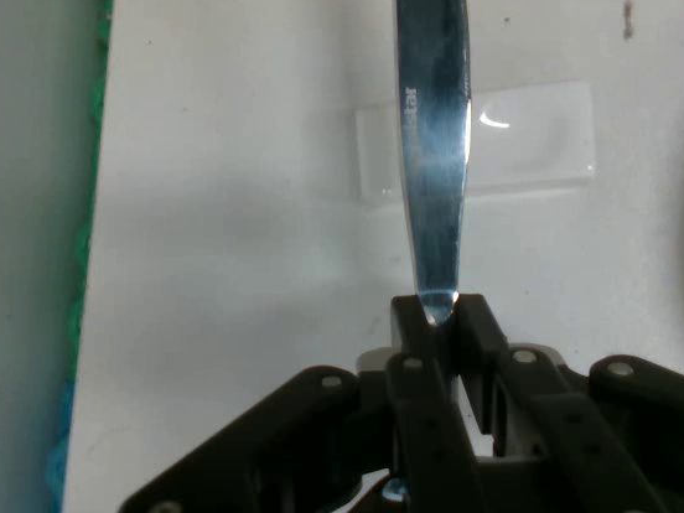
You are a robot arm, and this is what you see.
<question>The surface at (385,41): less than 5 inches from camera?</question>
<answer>No.</answer>
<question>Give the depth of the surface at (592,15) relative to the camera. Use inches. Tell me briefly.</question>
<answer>Roughly 10 inches from the viewpoint.</answer>
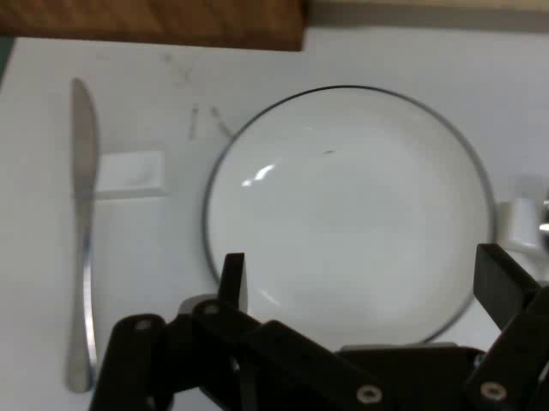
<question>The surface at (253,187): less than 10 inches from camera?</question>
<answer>No.</answer>
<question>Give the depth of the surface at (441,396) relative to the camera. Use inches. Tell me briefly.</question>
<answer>Roughly 4 inches from the viewpoint.</answer>
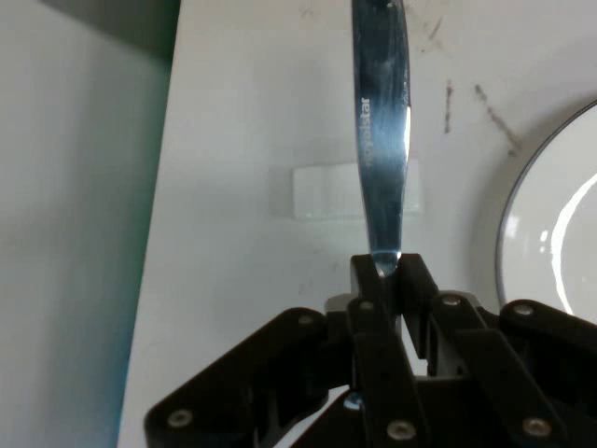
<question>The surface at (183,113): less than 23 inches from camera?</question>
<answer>Yes.</answer>
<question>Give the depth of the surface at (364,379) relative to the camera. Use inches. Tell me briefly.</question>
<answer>Roughly 4 inches from the viewpoint.</answer>
